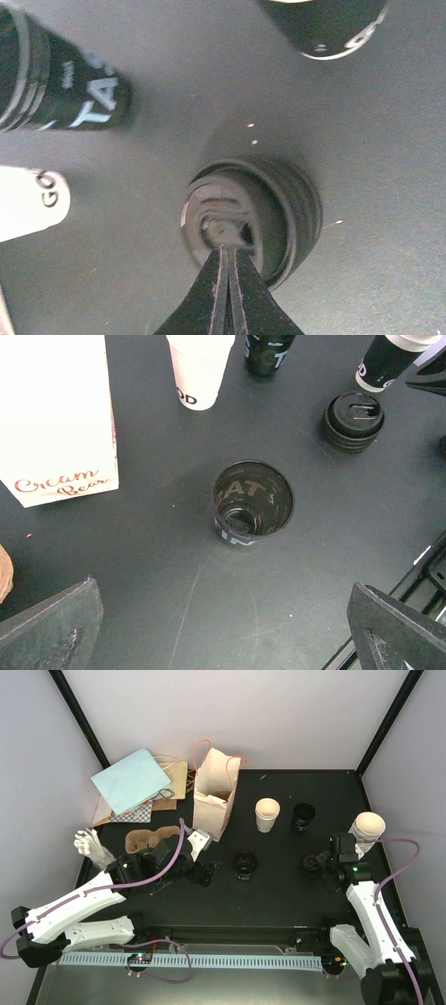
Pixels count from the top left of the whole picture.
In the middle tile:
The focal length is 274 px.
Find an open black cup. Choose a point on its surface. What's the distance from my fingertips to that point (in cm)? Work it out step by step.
Where the fingertips would meet: at (225, 599), depth ≈ 9.6 cm
Open black cup: at (252, 502), depth ≈ 35.4 cm
Forward = object depth - fingertip depth = 35.4 - 9.6 = 25.8 cm
Right of the fingertips ≈ 3.7 cm
Down from the fingertips ≈ -3.5 cm
Distance = √(forward² + right² + down²) = √(25.8² + 3.7² + (-3.5)²) = 26.3 cm
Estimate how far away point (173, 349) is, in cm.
34.2
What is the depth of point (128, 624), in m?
0.305
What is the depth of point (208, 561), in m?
0.344
